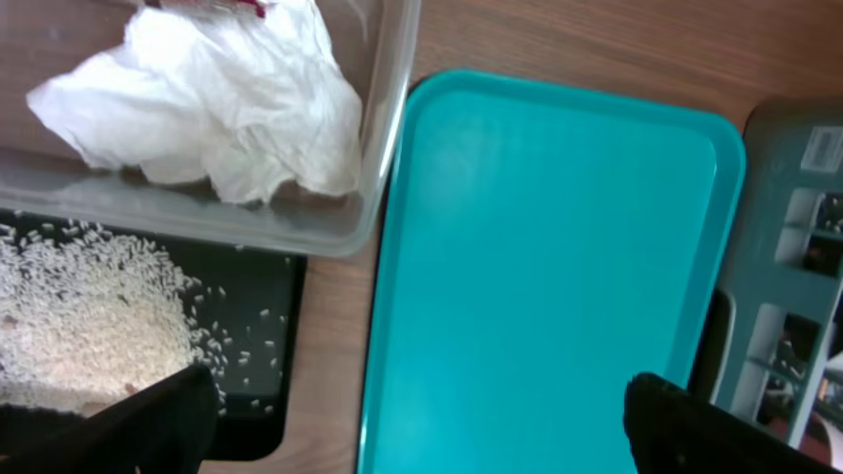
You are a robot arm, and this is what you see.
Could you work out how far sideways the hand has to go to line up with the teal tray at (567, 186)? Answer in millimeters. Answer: For the teal tray: 119 mm to the right.
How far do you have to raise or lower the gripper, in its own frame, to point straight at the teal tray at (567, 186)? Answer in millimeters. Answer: The gripper should go 45 mm down.
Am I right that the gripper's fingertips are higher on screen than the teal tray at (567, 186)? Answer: No.
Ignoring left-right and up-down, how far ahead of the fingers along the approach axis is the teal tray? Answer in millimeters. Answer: 267 mm from the fingertips.
